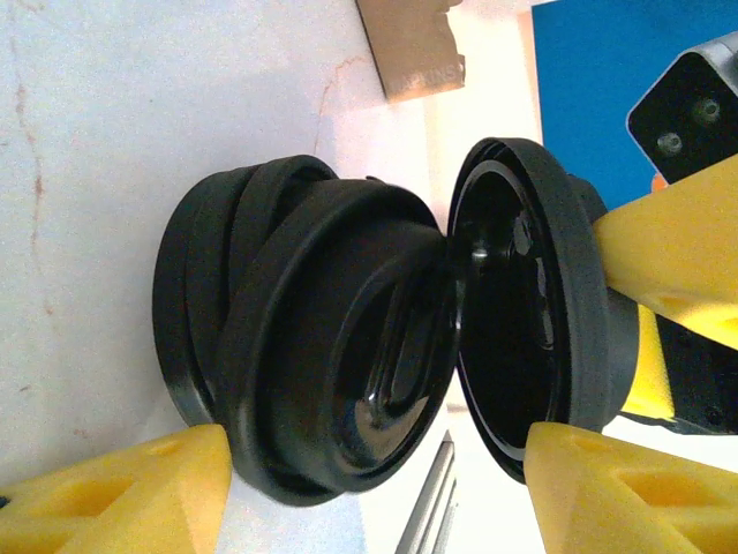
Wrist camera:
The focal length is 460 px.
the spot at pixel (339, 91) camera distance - 24.9 cm.
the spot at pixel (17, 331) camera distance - 7.9 cm.
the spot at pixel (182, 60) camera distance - 12.6 cm.
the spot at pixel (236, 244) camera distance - 10.7 cm.
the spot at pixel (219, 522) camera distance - 8.9 cm.
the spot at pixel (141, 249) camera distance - 10.7 cm.
